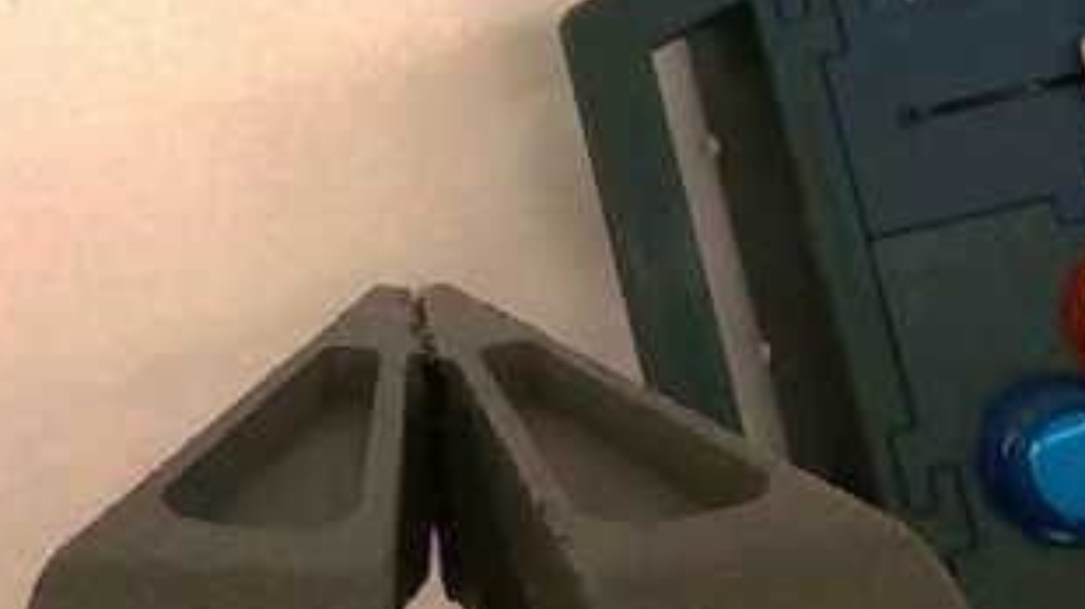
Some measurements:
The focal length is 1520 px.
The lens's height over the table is 38.7 cm.
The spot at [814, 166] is 8.5 cm above the table.
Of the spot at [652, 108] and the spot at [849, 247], the spot at [849, 247] is higher.
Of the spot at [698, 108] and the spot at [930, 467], the spot at [930, 467] is higher.
